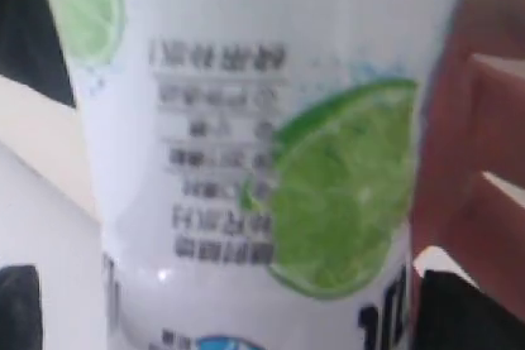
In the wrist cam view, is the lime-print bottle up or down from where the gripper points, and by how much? Up by 6.0 centimeters
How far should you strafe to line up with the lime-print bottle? Right by 0.1 centimeters
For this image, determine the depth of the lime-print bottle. 7.3 centimeters
